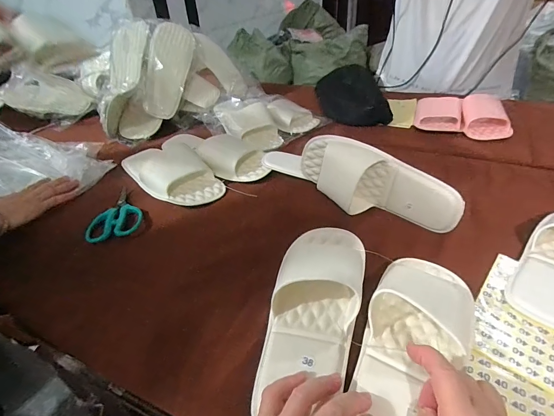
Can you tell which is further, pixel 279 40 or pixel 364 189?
pixel 279 40

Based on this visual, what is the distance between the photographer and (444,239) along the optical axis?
0.451 m

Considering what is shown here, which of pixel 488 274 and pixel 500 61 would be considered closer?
pixel 488 274

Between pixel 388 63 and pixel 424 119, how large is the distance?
0.355 meters

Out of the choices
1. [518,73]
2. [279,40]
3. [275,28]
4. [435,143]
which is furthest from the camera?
[275,28]

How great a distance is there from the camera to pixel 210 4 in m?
1.929

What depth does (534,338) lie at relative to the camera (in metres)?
0.324

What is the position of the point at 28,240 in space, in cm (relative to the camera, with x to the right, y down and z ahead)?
(-41.5, 5.4, 53.8)

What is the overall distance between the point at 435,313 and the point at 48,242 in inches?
24.47

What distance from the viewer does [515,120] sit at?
28.71 inches

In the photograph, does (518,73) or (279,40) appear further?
(279,40)

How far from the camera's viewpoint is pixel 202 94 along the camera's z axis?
0.839 m

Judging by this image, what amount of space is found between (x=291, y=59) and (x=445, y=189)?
179.6 cm

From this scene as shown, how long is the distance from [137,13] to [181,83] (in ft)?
3.446

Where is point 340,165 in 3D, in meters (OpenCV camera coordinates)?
(0.092, -0.062, 0.467)

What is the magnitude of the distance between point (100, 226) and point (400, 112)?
2.326 ft

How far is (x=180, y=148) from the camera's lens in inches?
24.11

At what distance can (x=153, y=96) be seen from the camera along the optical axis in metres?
0.770

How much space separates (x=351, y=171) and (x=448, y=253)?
0.554 ft

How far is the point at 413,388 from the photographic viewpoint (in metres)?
0.282

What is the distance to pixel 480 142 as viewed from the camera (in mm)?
680

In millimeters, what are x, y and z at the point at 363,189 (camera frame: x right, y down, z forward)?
(136, -29, 504)

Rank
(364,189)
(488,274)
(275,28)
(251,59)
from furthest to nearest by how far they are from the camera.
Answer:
(275,28) → (251,59) → (364,189) → (488,274)
